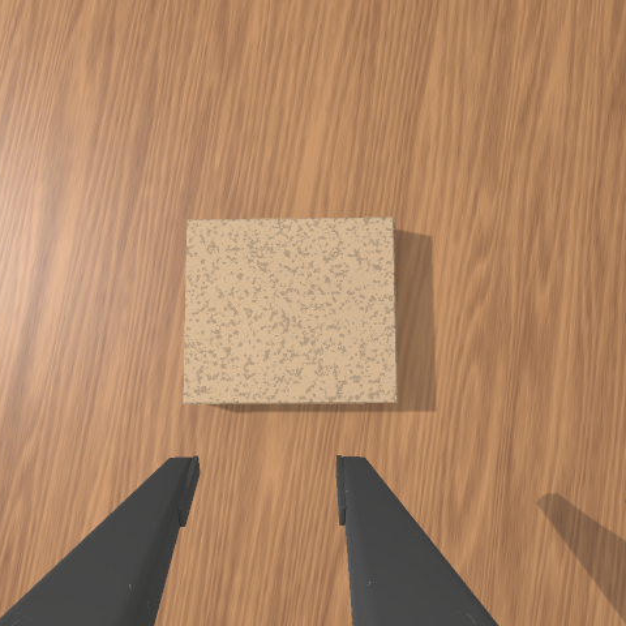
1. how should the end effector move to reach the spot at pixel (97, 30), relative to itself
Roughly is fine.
left 10 cm / up 12 cm / forward 22 cm
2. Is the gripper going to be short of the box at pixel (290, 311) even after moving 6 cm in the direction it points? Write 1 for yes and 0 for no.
1
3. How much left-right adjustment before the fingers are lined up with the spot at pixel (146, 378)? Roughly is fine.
left 7 cm
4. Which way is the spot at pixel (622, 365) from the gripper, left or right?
right
